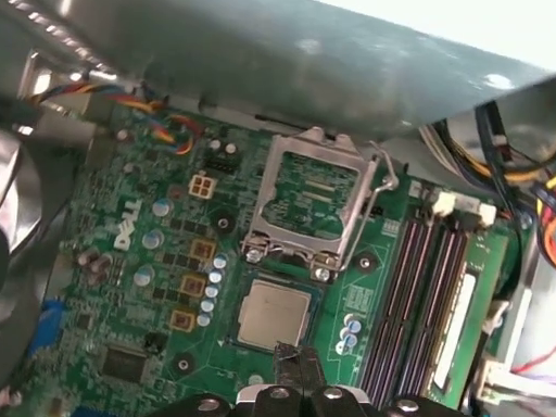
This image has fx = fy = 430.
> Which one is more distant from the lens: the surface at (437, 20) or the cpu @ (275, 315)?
cpu @ (275, 315)
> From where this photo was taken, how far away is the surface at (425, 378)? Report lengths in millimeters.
220
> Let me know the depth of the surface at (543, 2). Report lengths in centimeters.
7.8
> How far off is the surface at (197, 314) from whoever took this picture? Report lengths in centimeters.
21.8
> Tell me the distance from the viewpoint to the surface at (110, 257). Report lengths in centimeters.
21.8
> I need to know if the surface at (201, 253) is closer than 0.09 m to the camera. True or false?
False.
